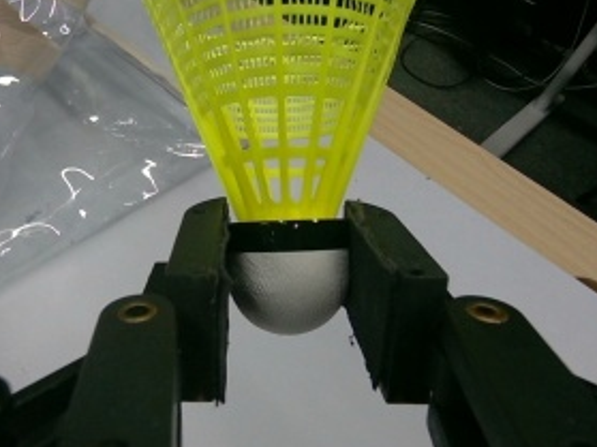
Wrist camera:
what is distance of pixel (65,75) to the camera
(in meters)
That's 0.362 m.
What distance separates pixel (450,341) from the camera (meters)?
0.070 m.
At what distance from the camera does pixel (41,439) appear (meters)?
Roughly 0.059 m.
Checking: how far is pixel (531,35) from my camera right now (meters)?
The camera is 1.810 m from pixel (531,35).
